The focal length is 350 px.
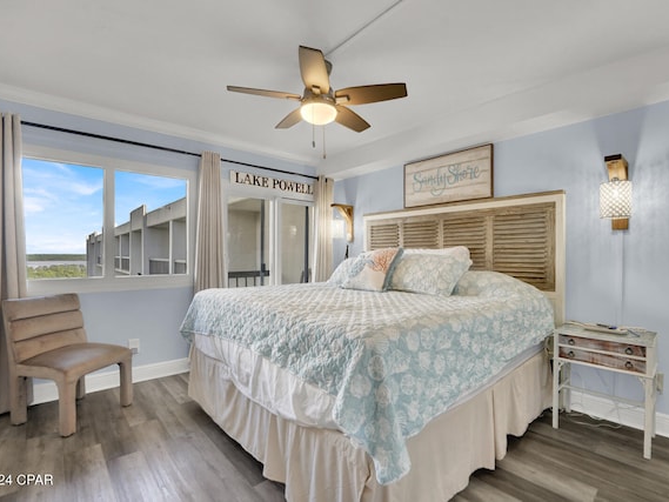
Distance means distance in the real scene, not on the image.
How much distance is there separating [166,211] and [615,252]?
4.22 m

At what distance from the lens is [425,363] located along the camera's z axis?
1.51 metres

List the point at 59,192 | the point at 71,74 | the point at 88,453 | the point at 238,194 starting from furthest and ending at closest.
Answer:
the point at 238,194 → the point at 59,192 → the point at 71,74 → the point at 88,453

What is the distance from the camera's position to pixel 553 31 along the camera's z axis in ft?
6.64

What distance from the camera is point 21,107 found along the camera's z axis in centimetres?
295

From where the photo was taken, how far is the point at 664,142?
2339 mm

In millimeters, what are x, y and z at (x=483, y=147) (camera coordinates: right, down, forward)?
(1455, -1005, 3306)

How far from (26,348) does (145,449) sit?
123 cm

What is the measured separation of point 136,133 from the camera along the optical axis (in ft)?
11.4

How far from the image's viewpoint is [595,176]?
104 inches

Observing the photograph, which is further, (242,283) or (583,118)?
(242,283)

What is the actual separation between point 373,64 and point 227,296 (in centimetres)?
196

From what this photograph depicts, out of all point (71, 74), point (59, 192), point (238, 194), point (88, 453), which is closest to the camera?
point (88, 453)

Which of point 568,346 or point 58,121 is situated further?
point 58,121

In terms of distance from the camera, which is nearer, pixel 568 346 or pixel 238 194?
pixel 568 346

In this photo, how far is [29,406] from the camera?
2.91 metres

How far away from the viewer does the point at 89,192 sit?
3.37m

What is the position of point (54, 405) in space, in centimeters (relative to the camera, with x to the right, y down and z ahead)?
(-233, 129, 296)

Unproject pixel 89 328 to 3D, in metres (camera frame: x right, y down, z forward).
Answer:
(-2.24, 0.71, 3.24)

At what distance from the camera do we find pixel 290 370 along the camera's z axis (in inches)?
66.3

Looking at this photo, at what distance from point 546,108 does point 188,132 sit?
11.1 ft

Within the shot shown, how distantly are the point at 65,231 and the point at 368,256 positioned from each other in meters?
2.82

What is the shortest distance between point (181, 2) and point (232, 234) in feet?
9.12
